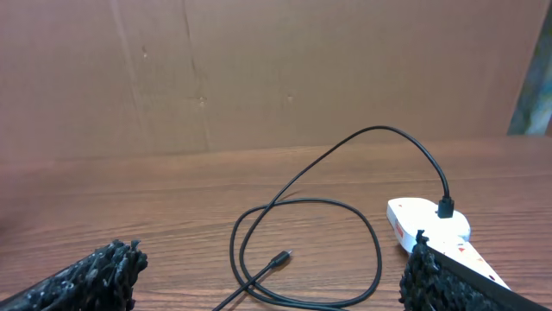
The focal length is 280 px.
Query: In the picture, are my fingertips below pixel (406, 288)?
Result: No.
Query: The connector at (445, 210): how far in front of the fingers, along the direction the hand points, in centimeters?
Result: 16.5cm.
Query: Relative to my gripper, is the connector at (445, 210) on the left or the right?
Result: Right.
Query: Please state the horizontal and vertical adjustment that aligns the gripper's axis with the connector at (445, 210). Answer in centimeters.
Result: Right by 17.5cm; down by 9.9cm.
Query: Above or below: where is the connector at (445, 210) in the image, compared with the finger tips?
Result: Above.
